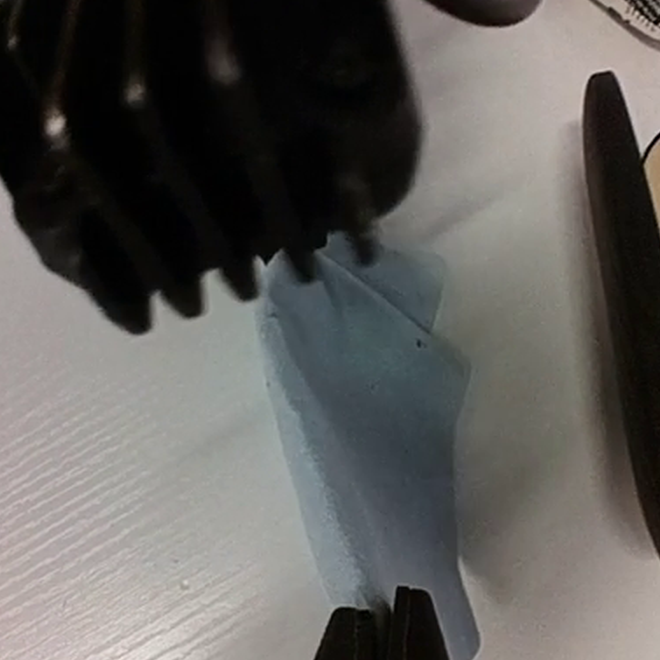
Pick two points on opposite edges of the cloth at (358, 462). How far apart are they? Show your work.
Physical size ≈ 4.9 cm
Edge pixels: (293, 479), (456, 439)
Size in pixels = √((456 − 293)² + (479 − 439)²) = 168 px
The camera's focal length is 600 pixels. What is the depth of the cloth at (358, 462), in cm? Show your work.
Distance from the camera = focal length × physical size / size in pixels = 600 × 4.9 / 168 = 17.5 cm
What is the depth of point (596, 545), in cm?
16.6
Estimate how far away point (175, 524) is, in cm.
15.6
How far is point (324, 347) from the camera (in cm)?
17.0
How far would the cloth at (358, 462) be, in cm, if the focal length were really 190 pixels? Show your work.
Distance from the camera = focal length × physical size / size in pixels = 190 × 4.9 / 168 = 5.5 cm
